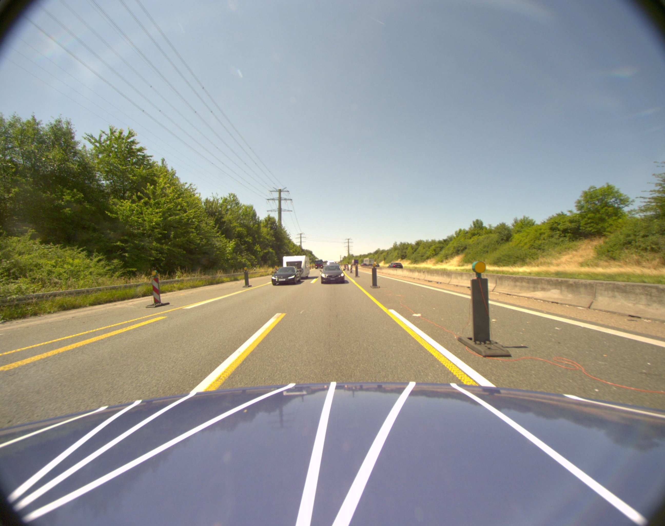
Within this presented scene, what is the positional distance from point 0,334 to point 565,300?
17.0 meters

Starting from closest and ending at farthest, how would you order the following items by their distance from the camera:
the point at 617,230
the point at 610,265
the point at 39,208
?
the point at 39,208 < the point at 610,265 < the point at 617,230

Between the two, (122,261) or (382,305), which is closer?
(382,305)

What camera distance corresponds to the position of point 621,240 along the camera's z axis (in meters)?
24.4

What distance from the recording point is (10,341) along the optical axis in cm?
590

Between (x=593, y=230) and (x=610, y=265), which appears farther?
(x=593, y=230)

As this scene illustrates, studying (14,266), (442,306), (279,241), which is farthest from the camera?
(279,241)

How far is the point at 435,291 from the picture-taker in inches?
489

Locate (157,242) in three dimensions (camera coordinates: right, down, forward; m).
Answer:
(-16.21, -2.14, 21.48)

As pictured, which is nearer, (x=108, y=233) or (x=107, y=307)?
(x=107, y=307)

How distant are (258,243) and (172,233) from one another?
99.0ft

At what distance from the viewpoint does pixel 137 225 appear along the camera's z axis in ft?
65.2

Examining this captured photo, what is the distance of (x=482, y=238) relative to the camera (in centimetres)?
5219

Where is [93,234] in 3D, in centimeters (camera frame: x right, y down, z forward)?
(-1692, -215, 1645)

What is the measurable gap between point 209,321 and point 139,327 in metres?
1.87

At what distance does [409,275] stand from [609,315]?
1627 cm

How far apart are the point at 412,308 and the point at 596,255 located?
32.1 m

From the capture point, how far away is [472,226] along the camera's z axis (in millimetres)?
67136

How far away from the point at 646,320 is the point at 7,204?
90.2ft

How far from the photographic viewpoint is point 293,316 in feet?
24.6

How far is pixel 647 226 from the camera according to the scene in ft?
74.0

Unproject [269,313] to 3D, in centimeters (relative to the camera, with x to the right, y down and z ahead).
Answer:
(-223, 165, 802)

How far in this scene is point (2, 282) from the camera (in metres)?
9.78
